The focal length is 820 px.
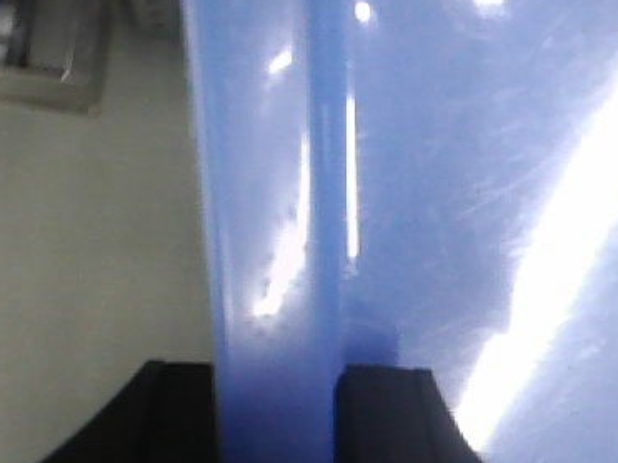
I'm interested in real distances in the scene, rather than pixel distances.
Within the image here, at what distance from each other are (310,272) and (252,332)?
11 millimetres

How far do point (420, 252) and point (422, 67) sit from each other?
0.03 meters

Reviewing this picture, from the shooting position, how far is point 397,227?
149 mm

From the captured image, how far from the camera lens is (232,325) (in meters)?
0.10

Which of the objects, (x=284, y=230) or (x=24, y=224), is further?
(x=24, y=224)

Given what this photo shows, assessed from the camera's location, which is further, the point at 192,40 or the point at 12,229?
the point at 12,229

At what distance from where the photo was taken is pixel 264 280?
0.10 metres

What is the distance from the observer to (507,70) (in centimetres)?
14.8

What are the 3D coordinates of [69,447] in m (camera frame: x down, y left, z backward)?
(0.024, 0.027, -0.090)

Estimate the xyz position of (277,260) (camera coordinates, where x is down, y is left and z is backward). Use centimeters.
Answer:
(0.4, 0.4, -10.4)

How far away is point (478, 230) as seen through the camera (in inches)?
5.92

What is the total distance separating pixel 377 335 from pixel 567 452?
0.142ft

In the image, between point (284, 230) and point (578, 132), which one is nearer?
point (284, 230)

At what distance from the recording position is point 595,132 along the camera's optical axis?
152 millimetres

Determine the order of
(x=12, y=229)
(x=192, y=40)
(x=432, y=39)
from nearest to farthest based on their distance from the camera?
(x=192, y=40)
(x=432, y=39)
(x=12, y=229)

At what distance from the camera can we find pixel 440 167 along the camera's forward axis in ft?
0.49

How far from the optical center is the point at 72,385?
1.13 meters

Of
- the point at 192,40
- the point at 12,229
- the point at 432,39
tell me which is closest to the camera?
the point at 192,40

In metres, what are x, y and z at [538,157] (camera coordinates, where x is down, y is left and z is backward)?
(-0.013, -0.041, -0.150)

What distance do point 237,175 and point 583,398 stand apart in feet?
0.29

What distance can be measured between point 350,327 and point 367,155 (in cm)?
3.2

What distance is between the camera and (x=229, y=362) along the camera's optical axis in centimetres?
10.2

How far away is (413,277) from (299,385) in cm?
5.0
